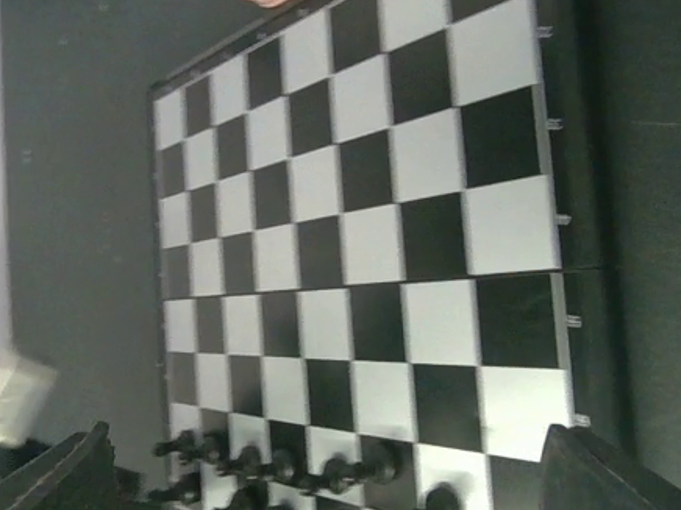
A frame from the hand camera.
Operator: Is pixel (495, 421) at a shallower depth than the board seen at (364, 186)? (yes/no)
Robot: yes
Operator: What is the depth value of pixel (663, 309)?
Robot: approximately 19.5 centimeters
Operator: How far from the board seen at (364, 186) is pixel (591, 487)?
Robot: approximately 19.4 centimeters
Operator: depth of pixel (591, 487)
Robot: approximately 7.9 centimeters
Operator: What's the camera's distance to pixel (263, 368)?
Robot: approximately 31.1 centimeters
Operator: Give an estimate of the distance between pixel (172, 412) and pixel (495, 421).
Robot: approximately 22.6 centimeters
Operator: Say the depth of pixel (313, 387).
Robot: approximately 28.5 centimeters
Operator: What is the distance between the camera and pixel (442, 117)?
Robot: approximately 23.4 centimeters
